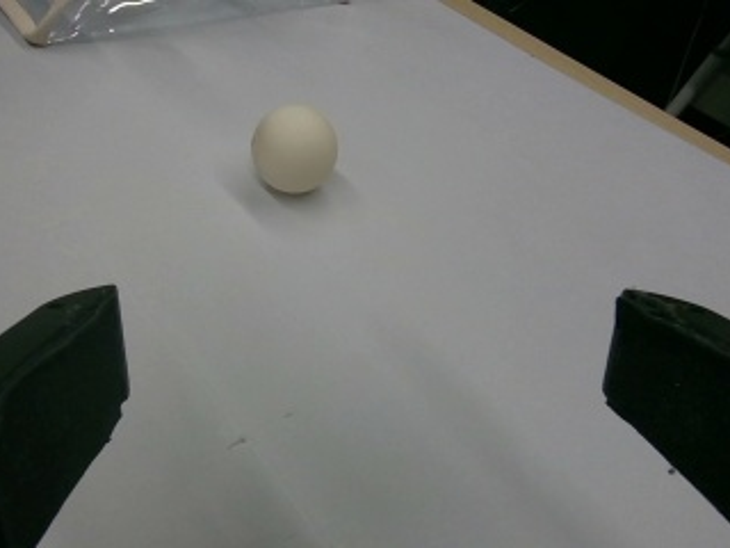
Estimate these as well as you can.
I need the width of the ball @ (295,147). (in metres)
It's about 0.038 metres across.
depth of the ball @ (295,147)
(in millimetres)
I'd say 212 millimetres.
